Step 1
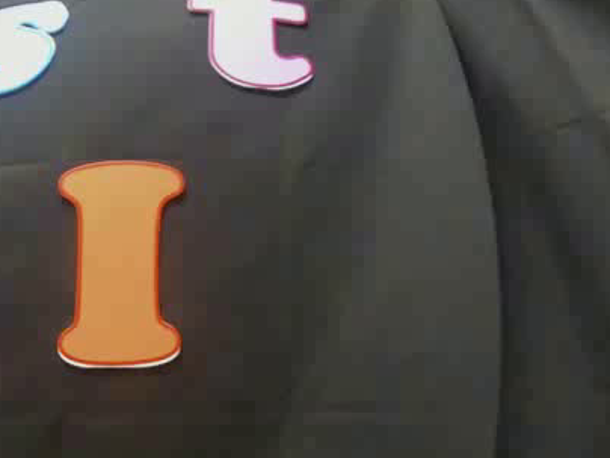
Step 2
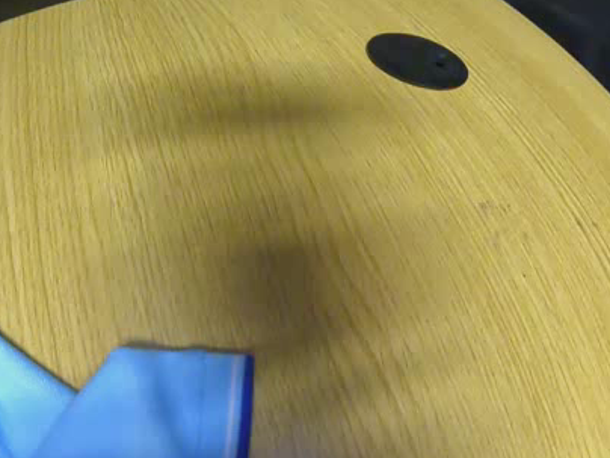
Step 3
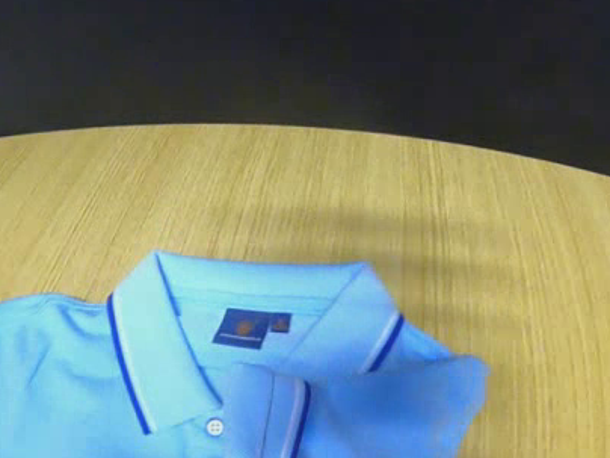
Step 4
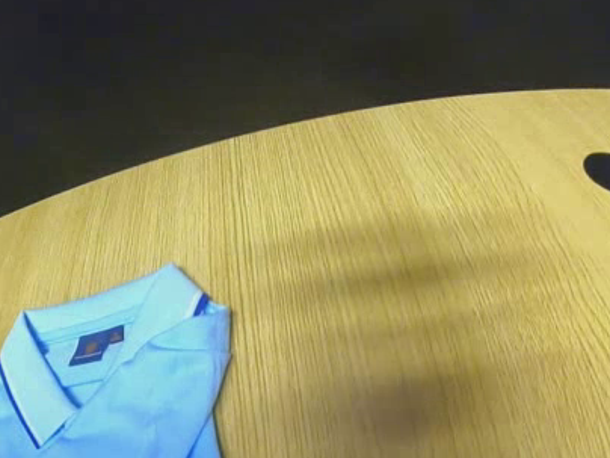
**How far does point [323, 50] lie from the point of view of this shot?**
About 38.6 cm.

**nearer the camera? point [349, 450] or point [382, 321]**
The closer one is point [349, 450].

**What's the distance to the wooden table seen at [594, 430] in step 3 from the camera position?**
Approximately 21.5 cm.

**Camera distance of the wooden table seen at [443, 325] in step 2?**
14.4 cm, roughly.

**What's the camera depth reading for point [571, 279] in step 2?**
Looks like 16.1 cm.

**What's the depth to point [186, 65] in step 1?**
Somewhere near 69.4 cm.

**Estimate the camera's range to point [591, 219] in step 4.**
Approximately 30.2 cm.

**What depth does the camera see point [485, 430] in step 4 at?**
Maybe 21.1 cm.

